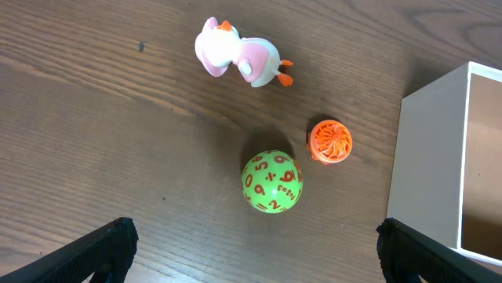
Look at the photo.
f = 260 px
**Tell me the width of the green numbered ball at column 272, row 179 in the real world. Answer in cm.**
roughly 6.1 centimetres

